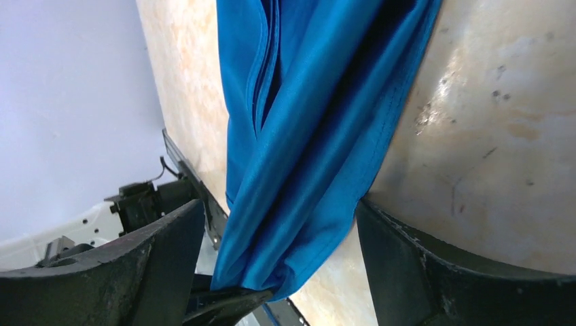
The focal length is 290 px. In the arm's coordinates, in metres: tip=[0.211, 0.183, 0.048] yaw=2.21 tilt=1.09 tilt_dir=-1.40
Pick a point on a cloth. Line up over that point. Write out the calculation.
Cloth: at (320, 57)
Where the gripper would land: (290, 202)
Error right in the picture ≈ 0.013 m
Error up in the picture ≈ 0.073 m
Picture right, in the arm's axes = (cos(yaw), sin(yaw)) = (cos(2.21), sin(2.21)) = (-0.597, 0.803)
Picture up, in the arm's axes = (-sin(yaw), cos(yaw)) = (-0.803, -0.597)
Move = error right * picture right + error up * picture up = 0.013 * (-0.597, 0.803) + 0.073 * (-0.803, -0.597) = (-0.066, -0.033) m
New position = tip + move = (0.211, 0.183) + (-0.066, -0.033) = (0.145, 0.150) m
Length of the move = sqrt((-0.066)^2 + (-0.033)^2) = 0.074 m
Already lined up (within 0.02 m)? 0.074 >= 0.02, so no
